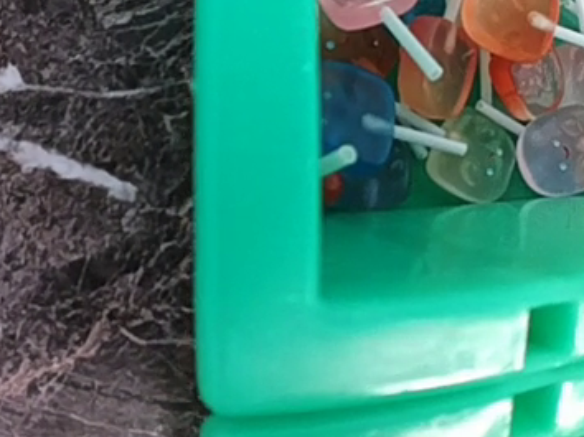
<question>Tell me how far into the scene the surface at (411, 66) sits, measured from the camera. Tell me briefly.</question>
<answer>Seen from the camera, the surface at (411, 66) lies at a depth of 119 millimetres.</answer>
<question>For this image, is the camera closer to the surface at (532, 256) or not, when compared with the surface at (416, 103)? Answer yes or no.</question>
<answer>yes</answer>
<question>Tell me how far into the scene the surface at (134, 104) sits, measured from the camera. Tell me briefly.</question>
<answer>The camera is separated from the surface at (134, 104) by 127 millimetres.</answer>
<question>Need depth of the surface at (113, 393) from the camera. Tell me briefly.</question>
<answer>The estimated depth of the surface at (113, 393) from the camera is 137 millimetres.</answer>
<question>Where along the depth axis is the surface at (426, 7), counting from the camera? Tell me briefly.</question>
<answer>The range from the camera to the surface at (426, 7) is 118 millimetres.</answer>
<question>From this vantage point, how far off is the surface at (154, 10)? Tell me briefly.</question>
<answer>Seen from the camera, the surface at (154, 10) lies at a depth of 125 millimetres.</answer>
